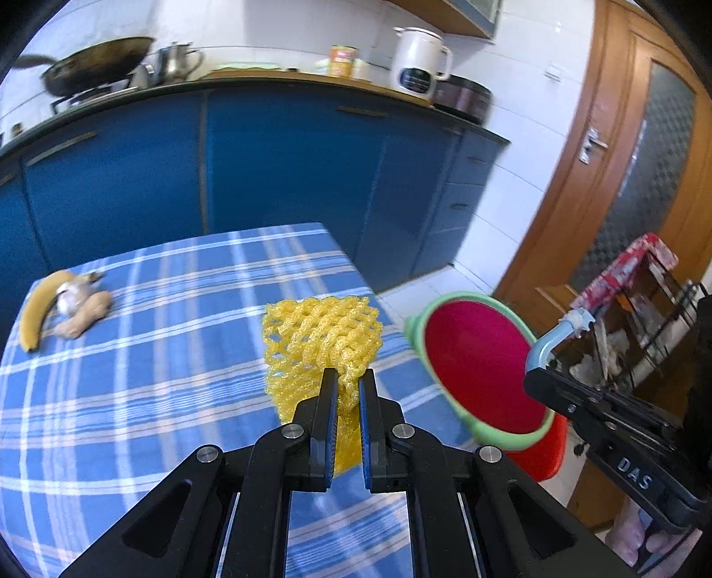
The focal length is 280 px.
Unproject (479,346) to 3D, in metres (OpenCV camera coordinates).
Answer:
(0.221, 0.100, 0.452)

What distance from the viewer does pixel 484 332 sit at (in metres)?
0.436

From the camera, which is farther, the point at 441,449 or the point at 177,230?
the point at 177,230

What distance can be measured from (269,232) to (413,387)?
0.312 m

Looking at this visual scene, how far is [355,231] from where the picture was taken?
0.850 metres

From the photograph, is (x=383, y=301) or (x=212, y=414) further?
(x=383, y=301)

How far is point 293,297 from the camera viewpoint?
0.315 metres

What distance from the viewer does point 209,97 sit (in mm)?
361

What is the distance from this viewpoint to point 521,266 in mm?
1200

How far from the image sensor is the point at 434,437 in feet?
0.240

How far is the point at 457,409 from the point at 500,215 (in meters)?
1.246

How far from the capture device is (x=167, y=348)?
0.224 metres

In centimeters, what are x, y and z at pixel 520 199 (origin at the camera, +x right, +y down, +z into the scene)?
(77.9, -43.4, 110.9)

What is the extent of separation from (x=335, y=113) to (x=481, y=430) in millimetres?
650

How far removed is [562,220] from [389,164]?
85.4 centimetres

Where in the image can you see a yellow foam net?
[321, 339]

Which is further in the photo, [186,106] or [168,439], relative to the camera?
[186,106]

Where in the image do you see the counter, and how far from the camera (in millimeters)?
(252, 79), 377 millimeters

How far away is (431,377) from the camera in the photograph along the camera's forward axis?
268mm
